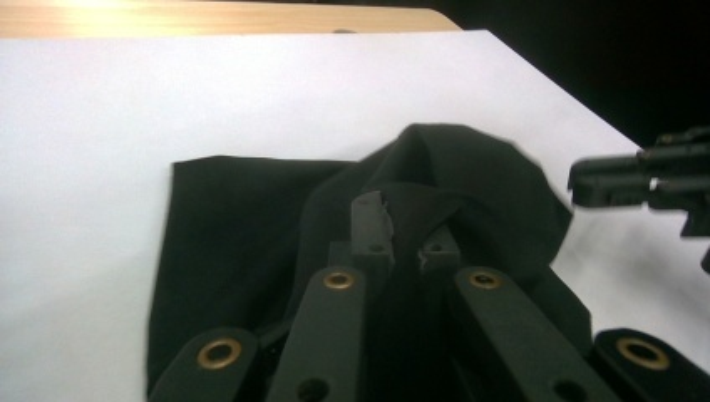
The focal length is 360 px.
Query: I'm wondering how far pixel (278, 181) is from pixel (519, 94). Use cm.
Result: 35.8 centimeters
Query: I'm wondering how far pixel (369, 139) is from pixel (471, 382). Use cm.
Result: 24.1 centimeters
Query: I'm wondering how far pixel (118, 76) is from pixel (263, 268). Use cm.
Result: 17.7 centimeters
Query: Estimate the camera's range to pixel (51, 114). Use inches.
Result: 8.2 inches
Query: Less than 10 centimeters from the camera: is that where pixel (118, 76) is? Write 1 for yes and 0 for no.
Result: 0
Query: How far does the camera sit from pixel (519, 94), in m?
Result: 0.448 meters
